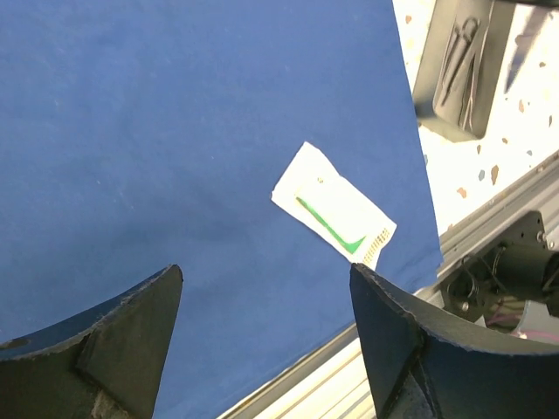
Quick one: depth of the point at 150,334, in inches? 4.3 inches.
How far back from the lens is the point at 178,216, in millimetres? 244 millimetres.
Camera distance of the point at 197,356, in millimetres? 257 millimetres.
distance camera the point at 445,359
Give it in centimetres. 6.6 centimetres.
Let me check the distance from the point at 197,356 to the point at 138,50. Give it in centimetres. 22.2 centimetres.
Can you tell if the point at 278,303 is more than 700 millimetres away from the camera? No.
